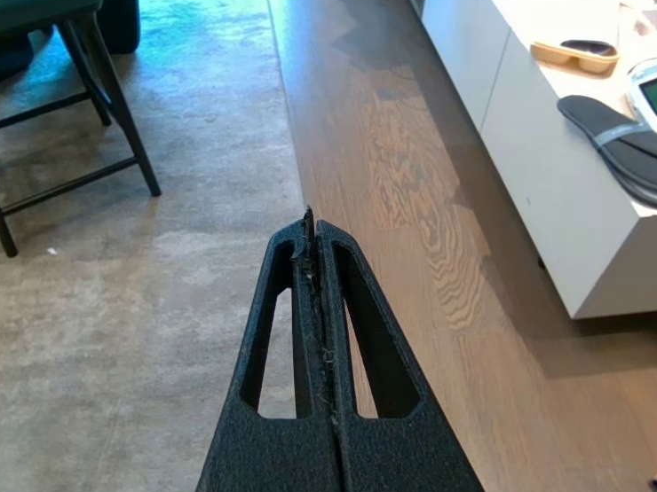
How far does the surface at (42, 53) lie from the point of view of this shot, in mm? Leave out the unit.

1955

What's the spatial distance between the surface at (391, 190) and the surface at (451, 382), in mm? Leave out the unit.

569

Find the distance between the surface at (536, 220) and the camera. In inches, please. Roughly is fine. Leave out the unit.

51

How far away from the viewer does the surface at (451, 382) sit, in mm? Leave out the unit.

1206

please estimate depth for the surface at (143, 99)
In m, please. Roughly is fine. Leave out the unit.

1.80

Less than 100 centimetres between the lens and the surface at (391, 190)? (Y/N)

N

